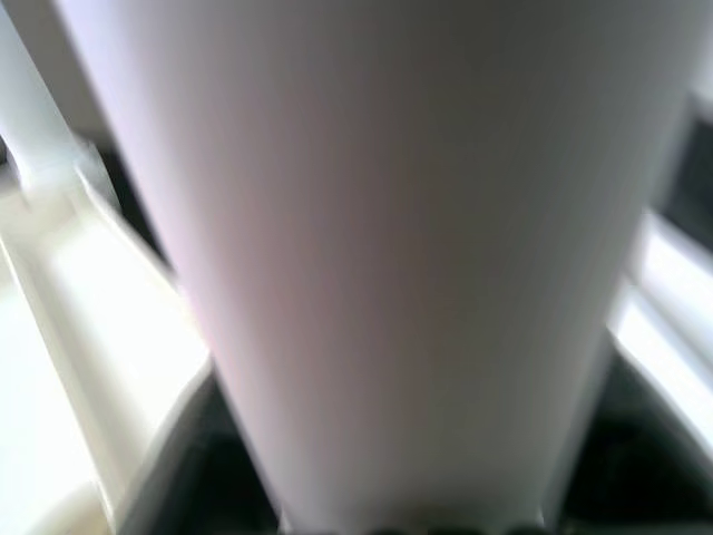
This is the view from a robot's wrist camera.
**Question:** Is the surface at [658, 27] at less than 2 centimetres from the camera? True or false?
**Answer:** False

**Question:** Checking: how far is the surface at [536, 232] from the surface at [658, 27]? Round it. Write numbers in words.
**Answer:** Two centimetres

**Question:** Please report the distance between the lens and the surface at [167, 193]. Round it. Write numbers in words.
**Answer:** Five centimetres

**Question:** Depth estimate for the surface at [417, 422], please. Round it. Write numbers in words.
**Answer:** Six centimetres

